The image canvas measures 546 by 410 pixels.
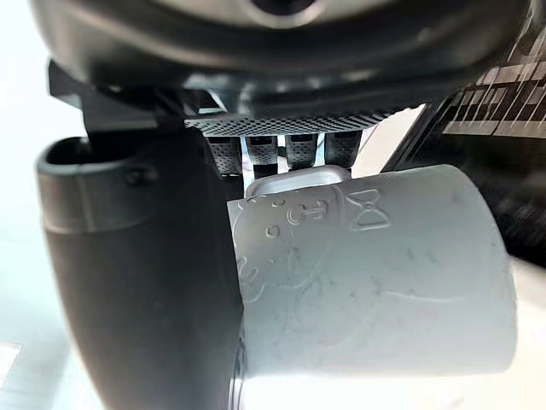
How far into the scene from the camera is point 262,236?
0.270ft

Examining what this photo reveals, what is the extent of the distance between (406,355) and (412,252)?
1.03 inches

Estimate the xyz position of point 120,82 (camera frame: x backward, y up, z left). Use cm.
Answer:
(-4.7, 2.3, 2.9)

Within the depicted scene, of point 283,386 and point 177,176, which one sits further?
point 283,386

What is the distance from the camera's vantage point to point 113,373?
48 mm

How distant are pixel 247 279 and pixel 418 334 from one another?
4.7 cm

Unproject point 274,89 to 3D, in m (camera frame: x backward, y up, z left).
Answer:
(-0.050, 0.024, 0.001)

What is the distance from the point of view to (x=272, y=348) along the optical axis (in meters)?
0.070

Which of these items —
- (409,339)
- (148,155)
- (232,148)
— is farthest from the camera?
(232,148)

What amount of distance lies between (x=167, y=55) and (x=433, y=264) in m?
0.075

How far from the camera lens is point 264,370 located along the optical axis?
0.069m

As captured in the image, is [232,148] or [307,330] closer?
[307,330]

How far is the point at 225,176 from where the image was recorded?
126 millimetres

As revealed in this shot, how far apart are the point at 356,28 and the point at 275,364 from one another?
7.7 centimetres

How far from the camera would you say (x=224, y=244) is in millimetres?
63

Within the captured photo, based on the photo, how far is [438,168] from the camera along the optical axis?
0.080m

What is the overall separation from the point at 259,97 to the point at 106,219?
0.037 meters

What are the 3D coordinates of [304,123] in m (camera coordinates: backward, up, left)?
(-0.083, 0.028, -0.009)

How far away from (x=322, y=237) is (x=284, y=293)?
0.020 metres

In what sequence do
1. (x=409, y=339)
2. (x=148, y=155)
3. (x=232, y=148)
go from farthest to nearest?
(x=232, y=148) > (x=409, y=339) > (x=148, y=155)

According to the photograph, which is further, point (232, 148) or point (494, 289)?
point (232, 148)

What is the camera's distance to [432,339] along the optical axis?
0.063 meters

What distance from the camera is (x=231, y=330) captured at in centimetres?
6.4
